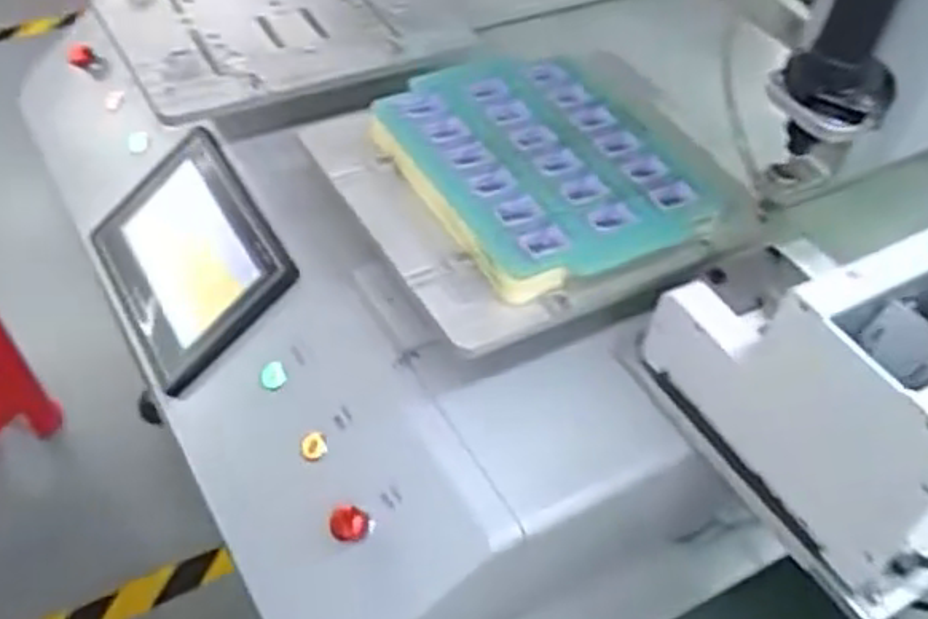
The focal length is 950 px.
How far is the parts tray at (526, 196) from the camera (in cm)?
68.5
